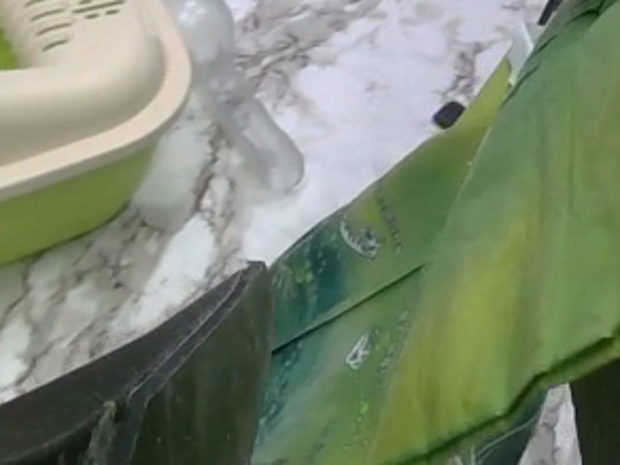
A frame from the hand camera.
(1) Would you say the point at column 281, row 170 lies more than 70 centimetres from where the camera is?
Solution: no
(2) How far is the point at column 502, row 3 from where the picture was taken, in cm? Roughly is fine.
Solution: 66
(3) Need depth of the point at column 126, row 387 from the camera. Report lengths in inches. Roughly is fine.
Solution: 4
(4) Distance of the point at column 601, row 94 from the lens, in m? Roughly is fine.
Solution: 0.11
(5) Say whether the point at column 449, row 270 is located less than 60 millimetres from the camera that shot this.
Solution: no
